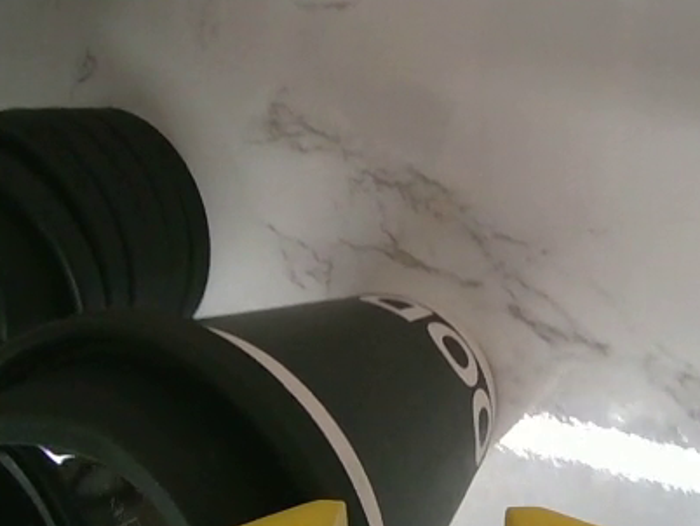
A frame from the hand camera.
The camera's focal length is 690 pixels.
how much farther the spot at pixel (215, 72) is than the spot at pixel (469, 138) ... 41 mm
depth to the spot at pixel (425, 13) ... 186 mm
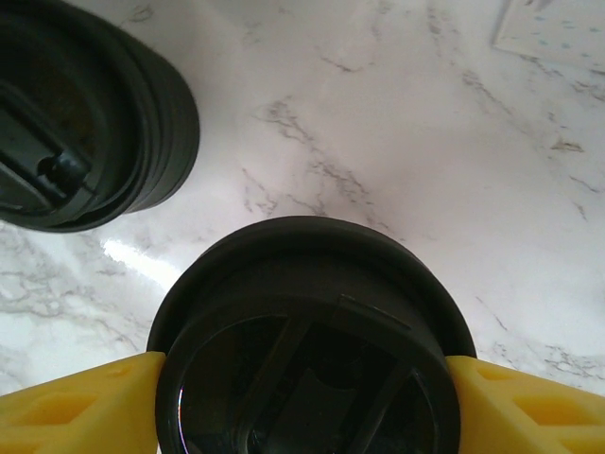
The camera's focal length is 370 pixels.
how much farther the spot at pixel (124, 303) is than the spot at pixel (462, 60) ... 36 mm
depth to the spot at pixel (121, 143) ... 133 mm
